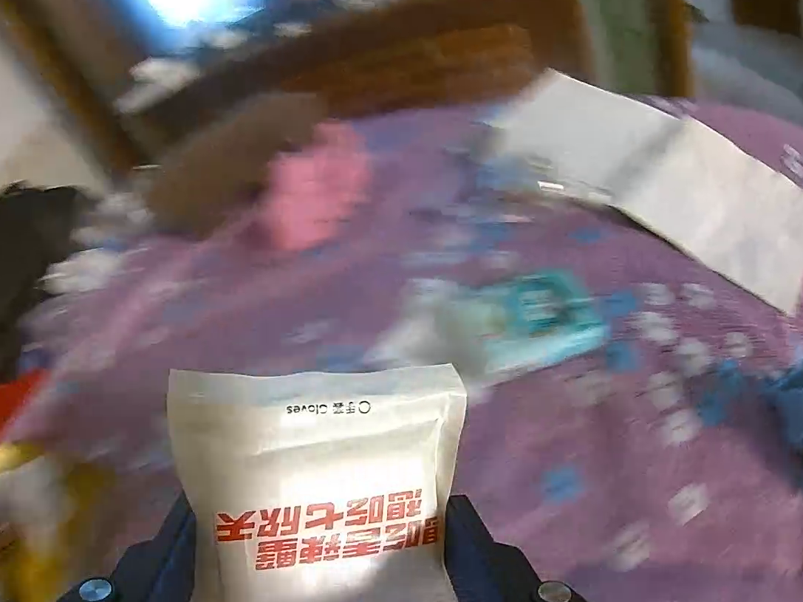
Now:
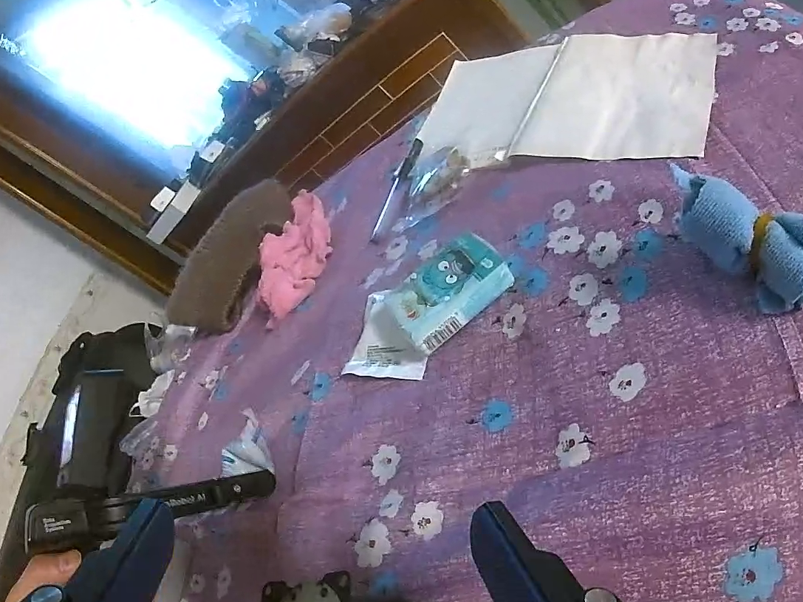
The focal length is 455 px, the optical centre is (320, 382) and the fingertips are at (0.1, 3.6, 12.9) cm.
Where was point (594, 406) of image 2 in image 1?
[656, 513]
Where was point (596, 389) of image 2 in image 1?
[661, 497]
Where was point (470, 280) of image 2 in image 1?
[562, 327]
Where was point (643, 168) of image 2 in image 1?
[738, 296]
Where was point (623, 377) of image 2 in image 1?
[686, 495]
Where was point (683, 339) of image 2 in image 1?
[741, 482]
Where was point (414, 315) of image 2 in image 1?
[493, 336]
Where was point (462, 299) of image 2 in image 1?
[551, 343]
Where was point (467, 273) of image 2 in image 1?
[560, 318]
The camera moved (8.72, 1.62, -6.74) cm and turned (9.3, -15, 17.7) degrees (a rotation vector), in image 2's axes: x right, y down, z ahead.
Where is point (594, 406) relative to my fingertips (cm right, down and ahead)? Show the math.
In image 1: (656, 513)
Lens distortion: too large to triangulate
Depth by eye ≈ 17.6 cm
Right of the camera ≈ 12.2 cm
Down from the camera ≈ 1.1 cm
Offset = (right, down, depth) − fingertips = (12.2, 1.1, 17.6) − (0.1, 3.6, 12.9) = (12.1, -2.5, 4.7) cm
Between the fingers? no
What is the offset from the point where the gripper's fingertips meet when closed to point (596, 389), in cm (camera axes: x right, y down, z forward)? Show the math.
In image 1: (661, 497)
Lens distortion: too large to triangulate
Depth by eye ≈ 17.9 cm
Right of the camera ≈ 12.5 cm
Down from the camera ≈ 0.3 cm
Offset = (right, down, depth) − fingertips = (12.5, 0.3, 17.9) − (0.1, 3.6, 12.9) = (12.4, -3.3, 5.0) cm
Between the fingers? no
